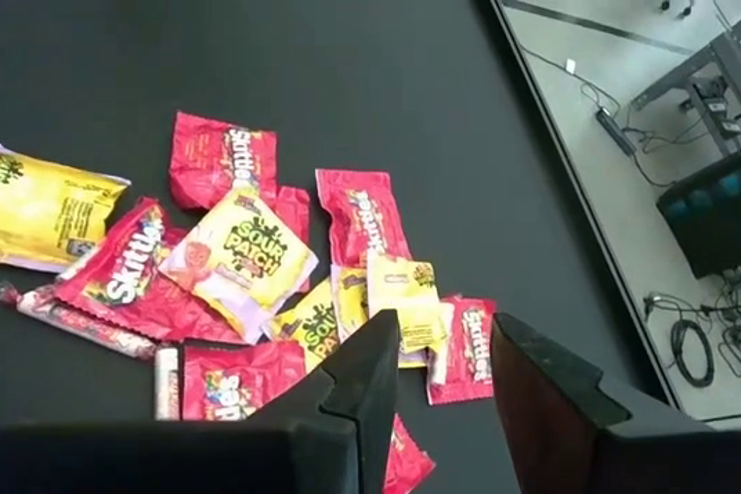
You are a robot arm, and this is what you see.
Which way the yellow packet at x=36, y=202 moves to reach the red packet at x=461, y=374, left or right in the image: right.
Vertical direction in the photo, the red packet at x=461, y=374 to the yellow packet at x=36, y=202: up.
